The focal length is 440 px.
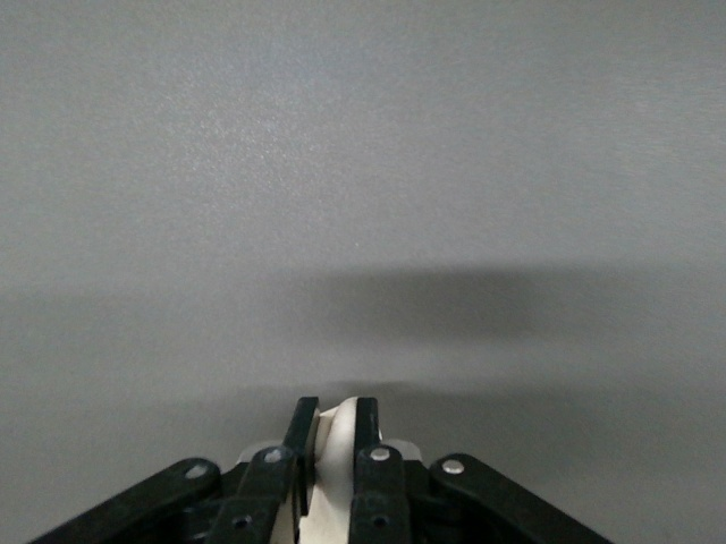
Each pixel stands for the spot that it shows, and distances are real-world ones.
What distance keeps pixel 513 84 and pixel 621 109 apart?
4.4 centimetres

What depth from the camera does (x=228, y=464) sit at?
0.197 meters

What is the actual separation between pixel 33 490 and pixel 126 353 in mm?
81

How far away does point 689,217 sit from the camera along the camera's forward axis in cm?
17.8

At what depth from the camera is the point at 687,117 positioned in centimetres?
17.3

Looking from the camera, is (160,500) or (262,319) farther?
(262,319)

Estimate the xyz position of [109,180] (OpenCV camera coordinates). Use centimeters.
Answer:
(-10.7, -4.0, 18.2)

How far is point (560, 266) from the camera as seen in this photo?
0.182 m

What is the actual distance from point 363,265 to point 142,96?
0.113m

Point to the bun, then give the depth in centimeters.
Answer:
(336, 453), 14.0 centimeters

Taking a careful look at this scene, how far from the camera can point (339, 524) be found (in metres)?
0.141

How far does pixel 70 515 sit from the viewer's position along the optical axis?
0.663 feet

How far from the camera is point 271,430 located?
0.637 feet

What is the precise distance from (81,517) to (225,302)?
0.332ft

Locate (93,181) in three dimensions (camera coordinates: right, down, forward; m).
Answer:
(-0.114, -0.040, 0.182)

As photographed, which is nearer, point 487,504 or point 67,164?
point 487,504

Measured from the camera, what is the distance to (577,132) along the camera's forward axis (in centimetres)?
17.5
